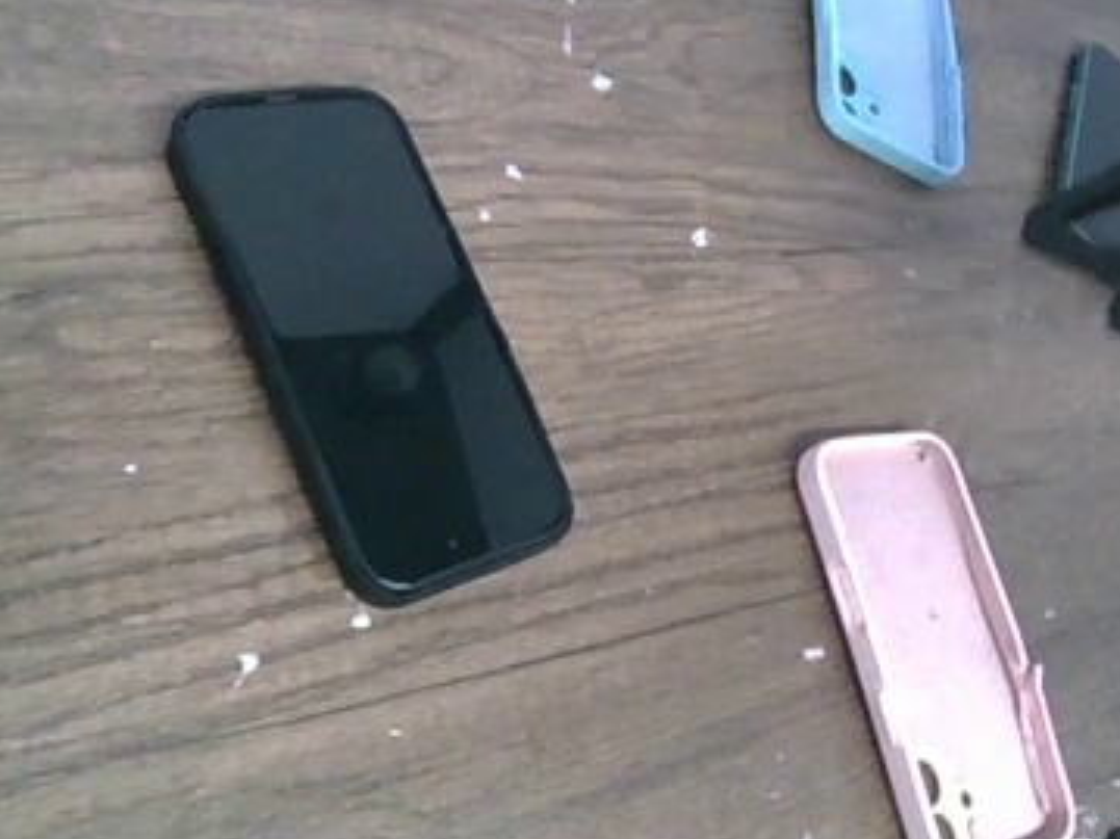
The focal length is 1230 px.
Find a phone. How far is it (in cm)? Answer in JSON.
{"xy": [410, 419], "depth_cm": 34.0}
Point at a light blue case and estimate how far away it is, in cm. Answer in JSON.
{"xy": [887, 60], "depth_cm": 53.0}
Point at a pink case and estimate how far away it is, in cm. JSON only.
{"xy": [949, 675], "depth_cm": 42.7}
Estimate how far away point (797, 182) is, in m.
0.48
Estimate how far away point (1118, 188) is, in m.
0.39
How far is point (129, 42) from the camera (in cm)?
34.8
